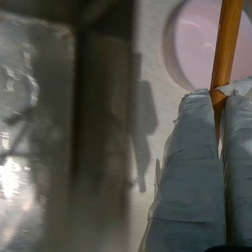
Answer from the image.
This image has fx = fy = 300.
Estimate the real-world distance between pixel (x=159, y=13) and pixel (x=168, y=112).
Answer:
Around 0.134m.
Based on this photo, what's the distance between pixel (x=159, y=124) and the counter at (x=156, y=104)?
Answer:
Around 0.026m.
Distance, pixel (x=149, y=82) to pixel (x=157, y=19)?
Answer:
Around 0.087m.
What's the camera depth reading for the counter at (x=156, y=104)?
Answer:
Around 0.375m.
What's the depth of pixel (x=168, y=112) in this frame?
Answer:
Around 0.374m.
